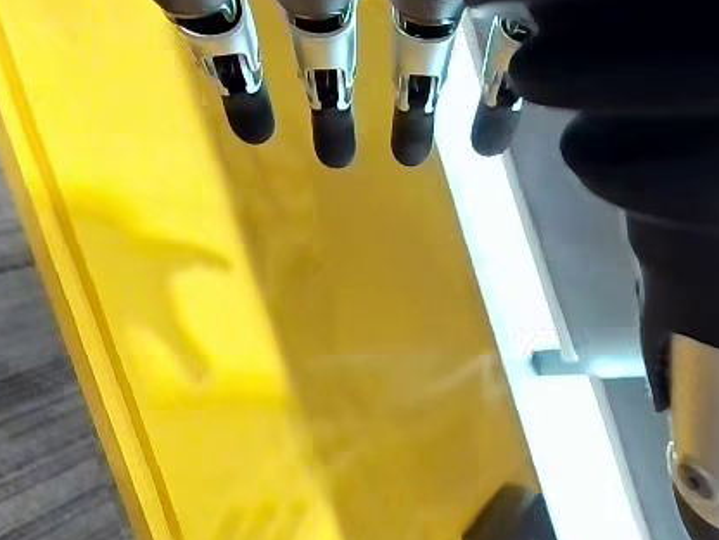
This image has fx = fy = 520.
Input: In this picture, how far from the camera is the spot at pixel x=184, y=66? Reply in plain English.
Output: Roughly 42.1 centimeters from the viewpoint.
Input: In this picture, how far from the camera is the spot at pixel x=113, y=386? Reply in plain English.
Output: Roughly 37.0 centimeters from the viewpoint.
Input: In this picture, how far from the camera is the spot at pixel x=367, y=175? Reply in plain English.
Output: Roughly 51.7 centimeters from the viewpoint.
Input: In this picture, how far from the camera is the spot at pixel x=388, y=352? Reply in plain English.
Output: Roughly 49.7 centimeters from the viewpoint.
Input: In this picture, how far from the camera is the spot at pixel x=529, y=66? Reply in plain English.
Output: Roughly 6.3 centimeters from the viewpoint.
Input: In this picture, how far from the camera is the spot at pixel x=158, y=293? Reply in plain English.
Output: Roughly 38.4 centimeters from the viewpoint.
